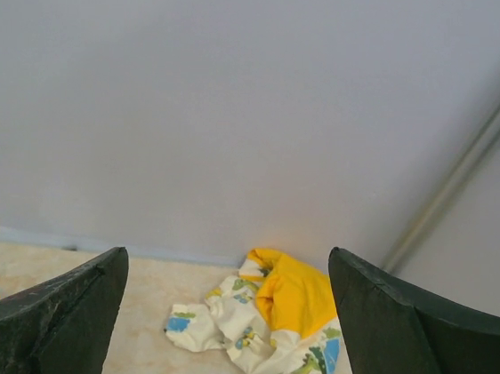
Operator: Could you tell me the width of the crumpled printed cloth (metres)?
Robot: 0.237 metres
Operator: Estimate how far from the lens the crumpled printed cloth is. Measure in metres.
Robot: 0.541 metres
